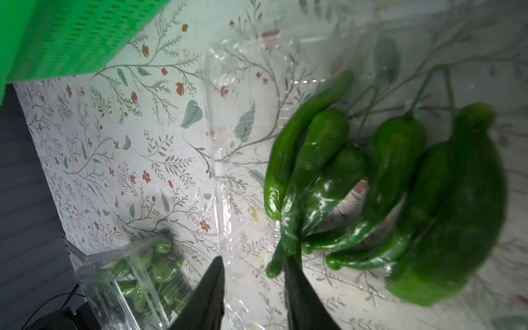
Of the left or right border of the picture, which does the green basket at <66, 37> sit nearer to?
left
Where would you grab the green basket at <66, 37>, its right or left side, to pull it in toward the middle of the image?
right
